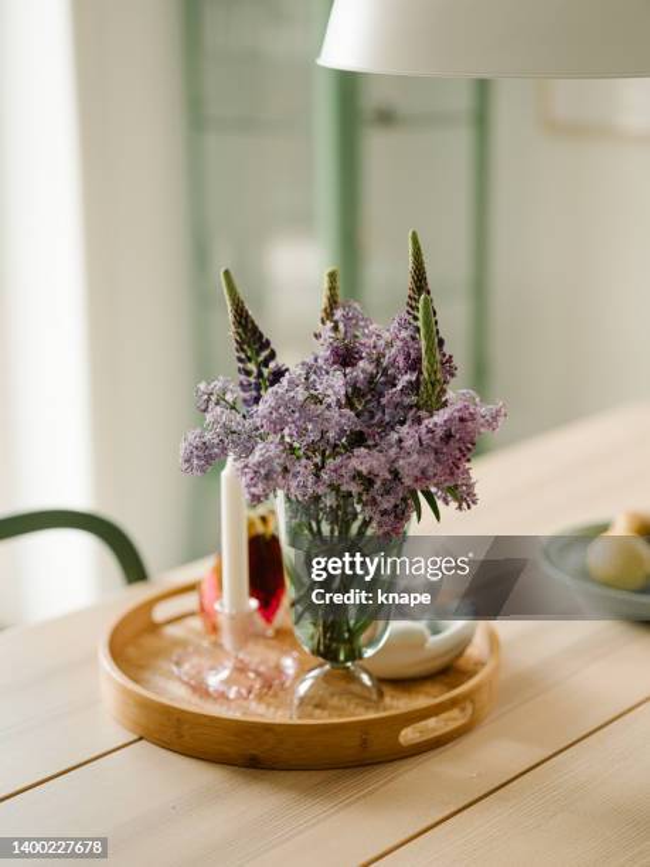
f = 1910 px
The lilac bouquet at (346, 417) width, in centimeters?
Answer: 27.3 centimeters.
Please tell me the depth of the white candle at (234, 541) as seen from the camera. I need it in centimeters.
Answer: 196.0 centimeters.
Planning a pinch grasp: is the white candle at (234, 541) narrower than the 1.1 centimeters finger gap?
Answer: No.
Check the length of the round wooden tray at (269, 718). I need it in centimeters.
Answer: 37.0 centimeters.
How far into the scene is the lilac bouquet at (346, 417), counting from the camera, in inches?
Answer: 67.4 inches.
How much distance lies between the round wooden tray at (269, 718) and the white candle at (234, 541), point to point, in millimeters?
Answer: 215 millimeters.
